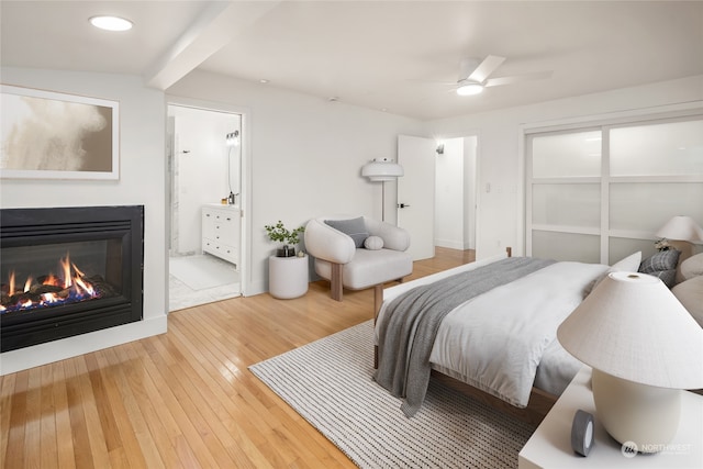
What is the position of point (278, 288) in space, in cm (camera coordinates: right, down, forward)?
(-81, 60, 392)

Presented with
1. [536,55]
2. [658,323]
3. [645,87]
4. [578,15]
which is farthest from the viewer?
[645,87]

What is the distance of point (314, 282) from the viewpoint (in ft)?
15.4

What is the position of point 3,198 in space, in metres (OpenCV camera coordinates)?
(-2.22, -0.23, 2.26)

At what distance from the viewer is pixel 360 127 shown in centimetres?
518

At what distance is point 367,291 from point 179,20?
128 inches

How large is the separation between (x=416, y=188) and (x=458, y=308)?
421 centimetres

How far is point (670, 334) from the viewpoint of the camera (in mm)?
830

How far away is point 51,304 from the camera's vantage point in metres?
2.43

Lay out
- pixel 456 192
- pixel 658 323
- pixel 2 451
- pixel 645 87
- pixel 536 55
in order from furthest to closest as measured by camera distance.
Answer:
pixel 456 192 > pixel 645 87 > pixel 536 55 > pixel 2 451 > pixel 658 323

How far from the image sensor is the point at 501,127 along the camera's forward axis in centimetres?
525

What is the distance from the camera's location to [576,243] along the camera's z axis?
4.80m

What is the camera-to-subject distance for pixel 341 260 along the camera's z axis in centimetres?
382

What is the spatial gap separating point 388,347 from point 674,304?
1475 mm

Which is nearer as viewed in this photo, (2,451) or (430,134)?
(2,451)

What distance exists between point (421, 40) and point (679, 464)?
2891 millimetres

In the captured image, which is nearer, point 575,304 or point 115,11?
point 115,11

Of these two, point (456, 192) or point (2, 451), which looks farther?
point (456, 192)

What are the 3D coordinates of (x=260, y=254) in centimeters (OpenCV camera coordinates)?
(-107, 23, 417)

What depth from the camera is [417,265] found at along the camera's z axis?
573 cm

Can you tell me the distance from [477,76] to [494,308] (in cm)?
218

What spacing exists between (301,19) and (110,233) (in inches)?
82.8

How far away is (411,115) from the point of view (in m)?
5.78
